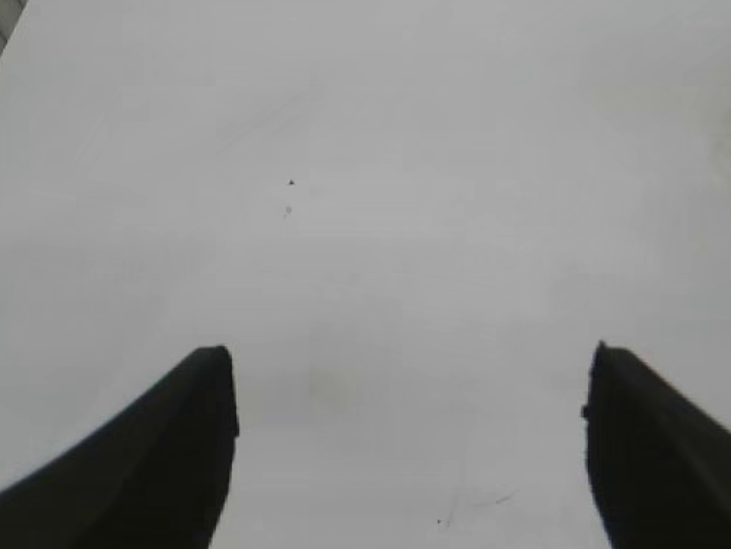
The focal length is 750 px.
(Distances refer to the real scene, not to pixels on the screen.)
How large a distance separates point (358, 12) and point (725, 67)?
244 mm

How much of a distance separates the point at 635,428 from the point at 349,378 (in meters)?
0.267

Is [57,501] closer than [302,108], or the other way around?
[57,501]

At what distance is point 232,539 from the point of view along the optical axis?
328mm

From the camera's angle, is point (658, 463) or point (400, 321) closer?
point (658, 463)

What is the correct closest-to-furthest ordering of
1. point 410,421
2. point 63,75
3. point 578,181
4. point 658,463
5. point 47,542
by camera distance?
point 47,542
point 658,463
point 410,421
point 578,181
point 63,75

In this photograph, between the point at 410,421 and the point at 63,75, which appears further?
the point at 63,75

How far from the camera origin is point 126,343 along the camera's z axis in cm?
38.0

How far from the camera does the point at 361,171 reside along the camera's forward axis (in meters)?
0.432

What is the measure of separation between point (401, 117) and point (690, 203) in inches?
6.86

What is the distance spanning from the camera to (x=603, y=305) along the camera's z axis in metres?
0.375

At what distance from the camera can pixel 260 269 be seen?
399 mm

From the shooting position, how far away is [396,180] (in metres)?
0.427

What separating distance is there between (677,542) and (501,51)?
17.10 inches

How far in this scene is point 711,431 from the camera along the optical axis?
0.308 ft

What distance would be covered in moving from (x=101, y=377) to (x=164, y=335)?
0.034 m

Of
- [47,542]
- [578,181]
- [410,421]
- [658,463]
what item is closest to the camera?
[47,542]

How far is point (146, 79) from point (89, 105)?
38 mm

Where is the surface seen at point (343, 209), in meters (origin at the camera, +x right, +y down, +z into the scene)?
(-0.012, -0.036, 0.418)

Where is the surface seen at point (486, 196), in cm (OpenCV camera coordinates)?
(6.8, -4.4, 41.8)

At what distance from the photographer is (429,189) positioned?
1.386 feet

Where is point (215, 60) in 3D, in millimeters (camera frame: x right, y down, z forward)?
(-97, -139, 489)

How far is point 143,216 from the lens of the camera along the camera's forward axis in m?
0.422
